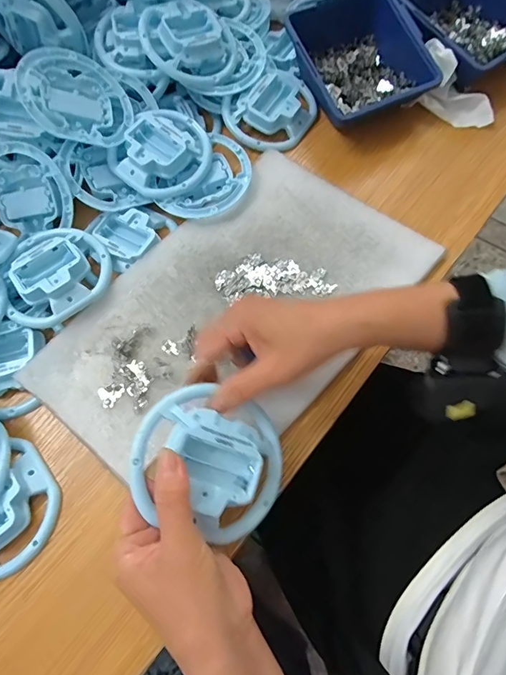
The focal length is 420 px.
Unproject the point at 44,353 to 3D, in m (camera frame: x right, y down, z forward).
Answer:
(-0.182, 0.014, 0.369)

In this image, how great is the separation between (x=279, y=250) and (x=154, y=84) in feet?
0.811

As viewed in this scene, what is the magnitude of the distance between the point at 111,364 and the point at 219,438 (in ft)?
0.478

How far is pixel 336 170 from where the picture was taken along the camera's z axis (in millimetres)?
457

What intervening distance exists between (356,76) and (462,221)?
204 millimetres

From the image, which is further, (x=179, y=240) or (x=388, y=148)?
(x=388, y=148)

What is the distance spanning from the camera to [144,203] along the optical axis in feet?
1.398

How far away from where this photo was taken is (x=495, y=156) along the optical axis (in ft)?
1.446

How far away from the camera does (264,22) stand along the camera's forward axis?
0.493m

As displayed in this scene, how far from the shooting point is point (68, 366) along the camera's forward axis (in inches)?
14.57

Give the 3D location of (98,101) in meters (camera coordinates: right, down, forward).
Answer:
(-0.156, -0.240, 0.428)

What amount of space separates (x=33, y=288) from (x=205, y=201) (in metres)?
0.182

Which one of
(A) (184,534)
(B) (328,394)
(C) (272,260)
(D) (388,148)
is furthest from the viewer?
(D) (388,148)

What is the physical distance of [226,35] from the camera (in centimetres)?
46.1

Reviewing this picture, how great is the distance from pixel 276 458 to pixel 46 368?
0.699 feet

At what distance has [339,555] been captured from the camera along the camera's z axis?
0.382 meters

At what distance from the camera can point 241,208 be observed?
423 millimetres

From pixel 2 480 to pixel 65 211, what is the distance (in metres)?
0.246

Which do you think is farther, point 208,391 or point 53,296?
point 53,296

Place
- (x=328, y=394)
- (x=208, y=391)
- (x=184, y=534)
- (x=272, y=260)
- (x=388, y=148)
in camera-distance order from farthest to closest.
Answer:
1. (x=388, y=148)
2. (x=272, y=260)
3. (x=328, y=394)
4. (x=208, y=391)
5. (x=184, y=534)

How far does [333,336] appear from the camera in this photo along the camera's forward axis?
276 mm

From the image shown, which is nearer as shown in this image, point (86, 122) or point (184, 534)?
point (184, 534)

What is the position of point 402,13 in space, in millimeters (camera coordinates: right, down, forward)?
(154, -335, 437)
